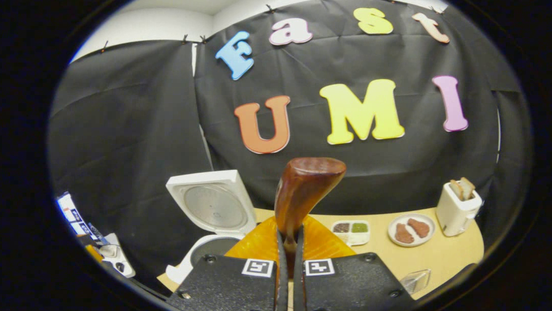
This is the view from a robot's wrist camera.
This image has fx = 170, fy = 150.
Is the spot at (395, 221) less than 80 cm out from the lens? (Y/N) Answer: Y
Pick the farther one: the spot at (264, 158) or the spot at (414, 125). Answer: The spot at (264, 158)
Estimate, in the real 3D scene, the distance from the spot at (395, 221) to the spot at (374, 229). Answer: Approx. 10.3 cm
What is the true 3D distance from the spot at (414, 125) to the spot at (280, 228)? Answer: Approx. 77.2 cm
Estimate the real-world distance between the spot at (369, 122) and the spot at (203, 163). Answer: Approx. 94.4 cm
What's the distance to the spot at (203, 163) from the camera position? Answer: Approx. 94.1 cm
